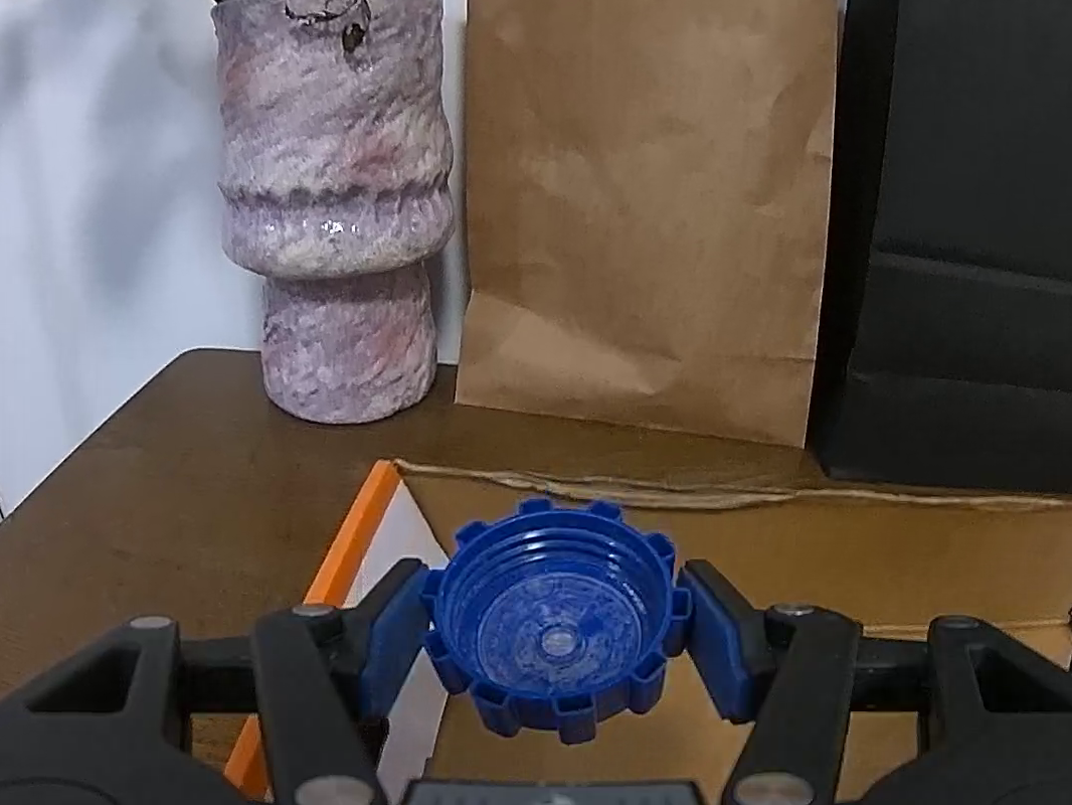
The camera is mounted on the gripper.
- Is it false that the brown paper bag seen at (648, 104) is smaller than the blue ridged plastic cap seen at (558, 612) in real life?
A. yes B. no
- A.
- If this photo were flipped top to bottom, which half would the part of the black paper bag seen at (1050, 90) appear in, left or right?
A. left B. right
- B.
